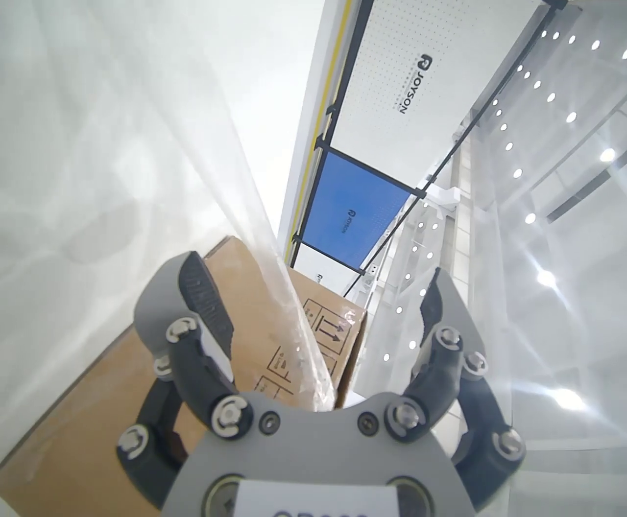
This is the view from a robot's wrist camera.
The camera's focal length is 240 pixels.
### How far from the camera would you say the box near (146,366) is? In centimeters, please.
16.7 cm

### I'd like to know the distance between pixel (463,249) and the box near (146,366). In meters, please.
6.717 m

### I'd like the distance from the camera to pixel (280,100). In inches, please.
8.2 in

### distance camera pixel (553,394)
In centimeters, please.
325.0 cm

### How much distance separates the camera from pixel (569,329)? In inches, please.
134.4 in

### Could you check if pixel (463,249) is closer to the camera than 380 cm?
No

